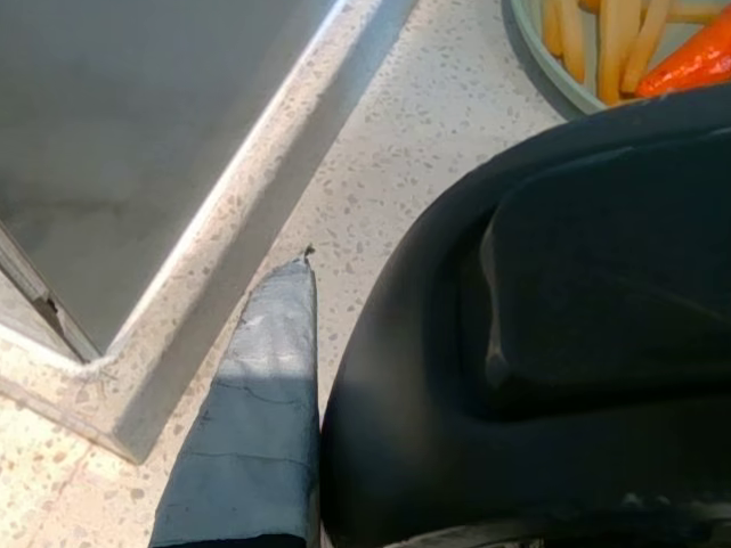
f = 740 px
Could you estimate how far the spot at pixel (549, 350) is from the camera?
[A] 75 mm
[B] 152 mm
A
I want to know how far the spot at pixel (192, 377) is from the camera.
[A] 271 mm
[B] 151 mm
A
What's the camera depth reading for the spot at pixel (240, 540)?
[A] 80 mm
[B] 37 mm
A
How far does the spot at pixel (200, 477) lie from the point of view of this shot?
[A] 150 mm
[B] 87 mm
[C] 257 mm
B
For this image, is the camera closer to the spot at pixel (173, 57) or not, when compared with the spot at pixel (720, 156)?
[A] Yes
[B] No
B
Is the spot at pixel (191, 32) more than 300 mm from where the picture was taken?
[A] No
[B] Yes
A
